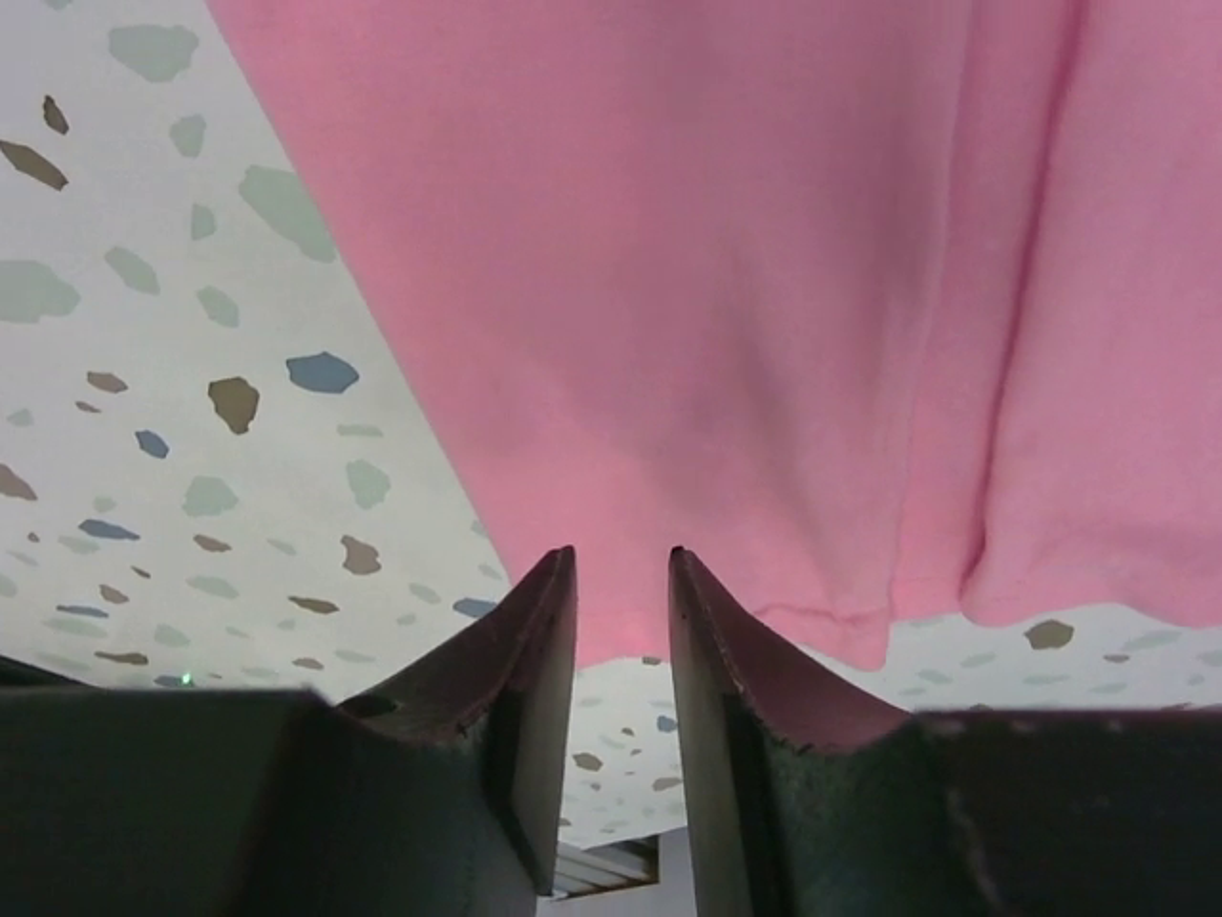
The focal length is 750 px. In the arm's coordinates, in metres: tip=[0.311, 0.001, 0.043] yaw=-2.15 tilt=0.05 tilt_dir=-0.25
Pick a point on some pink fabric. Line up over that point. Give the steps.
Pink fabric: pixel (825, 295)
Going straight down, the gripper lands at: (622, 430)
Gap right in the image ≈ 0.039 m
Gap up in the image ≈ 0.039 m
Image right, in the arm's axes = (cos(yaw), sin(yaw)) = (cos(-2.15), sin(-2.15)) = (-0.547, -0.837)
Image up, in the arm's axes = (-sin(yaw), cos(yaw)) = (0.837, -0.547)
Move = gap right × image right + gap up × image up = 0.039 × (-0.547, -0.837) + 0.039 × (0.837, -0.547) = (0.011, -0.054) m
Target = tip + move = (0.311, 0.001) + (0.011, -0.054) = (0.322, -0.053) m
Distance to move = √(0.011² + (-0.054)²) = 0.055 m
Lined up already (within 0.02 m)? 0.055 ≥ 0.02, so no
